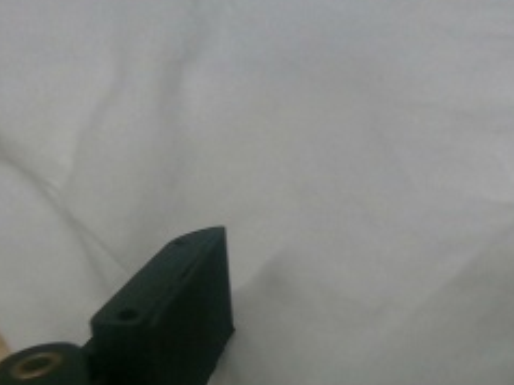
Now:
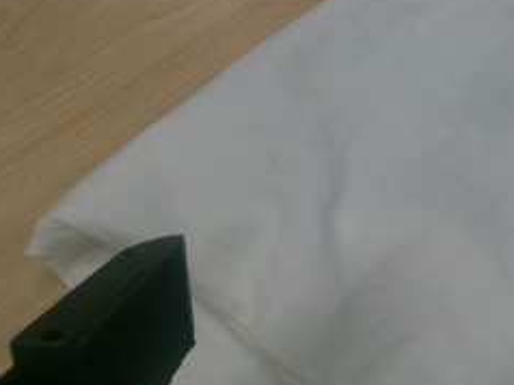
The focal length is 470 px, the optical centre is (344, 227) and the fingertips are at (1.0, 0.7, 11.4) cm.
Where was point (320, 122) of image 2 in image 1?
out of view
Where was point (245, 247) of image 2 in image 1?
[74, 104]
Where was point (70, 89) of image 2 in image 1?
out of view
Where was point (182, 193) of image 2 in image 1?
[7, 38]
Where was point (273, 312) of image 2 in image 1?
[91, 170]
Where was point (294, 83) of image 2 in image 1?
out of view
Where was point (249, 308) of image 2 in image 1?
[66, 168]
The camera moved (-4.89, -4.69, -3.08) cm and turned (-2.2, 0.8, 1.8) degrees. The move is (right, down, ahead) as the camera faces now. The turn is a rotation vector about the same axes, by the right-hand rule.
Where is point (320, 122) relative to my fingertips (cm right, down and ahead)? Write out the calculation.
In image 1: out of view, so can't triangulate
Depth ~ 18.5 cm
Right of the camera = (x - centre x) * depth / focal length = (320 - 344) * 18.5 / 470 = -0.9 cm
Down from the camera = (y - centre y) * depth / focal length = (122 - 227) * 18.5 / 470 = -4.1 cm
Offset = (right, down, depth) - fingertips = (-0.9, -4.1, 18.5) - (1.0, 0.7, 11.4) = (-1.9, -4.8, 7.1) cm
Between the fingers? no
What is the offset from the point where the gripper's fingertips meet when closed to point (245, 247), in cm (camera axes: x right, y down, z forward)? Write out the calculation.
In image 1: (74, 104)
Lens distortion: small
Corrected for the turn = (74, 104) rotated by (2.2, -0.8, -1.8) degrees = (58, 92)
Disparity in x = 58 - 245 = -187 px
Pixels from centre = 58 - 344 = -286 px
Depth = (focal length * move right - pixels from centre * move ahead) / disparity = (470 * (-4.89) - (-286) * (-3.08)) / (-187) = (-2298.3 - 880.88) / (-187) = -3179.18 / (-187) = 17.0 cm
Right of the camera = (x - centre x) * depth / focal length = (245 - 344) * 17.0 / 470 = -3.6 cm
Down from the camera = (y - centre y) * depth / focal length = (247 - 227) * 17.0 / 470 = 0.7 cm
Offset = (right, down, depth) - fingertips = (-3.6, 0.7, 17.0) - (1.0, 0.7, 11.4) = (-4.6, 0.0, 5.6) cm
Between the fingers? no
